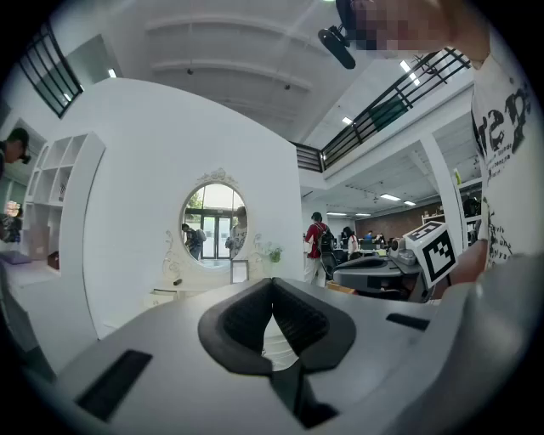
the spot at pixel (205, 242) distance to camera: 0.87 meters
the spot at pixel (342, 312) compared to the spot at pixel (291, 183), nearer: the spot at pixel (342, 312)
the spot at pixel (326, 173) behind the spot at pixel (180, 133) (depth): 3.18 meters
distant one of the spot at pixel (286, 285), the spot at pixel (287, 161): the spot at pixel (287, 161)
